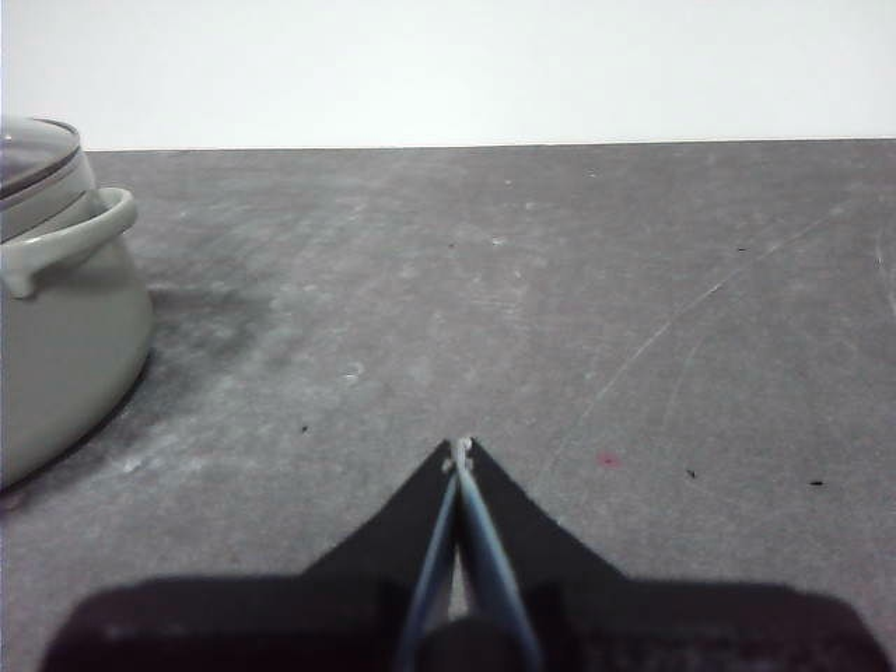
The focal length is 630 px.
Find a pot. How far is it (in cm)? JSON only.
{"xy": [65, 322], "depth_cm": 30.1}
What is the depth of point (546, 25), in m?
0.685
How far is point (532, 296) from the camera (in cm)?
44.3
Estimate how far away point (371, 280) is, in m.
0.482
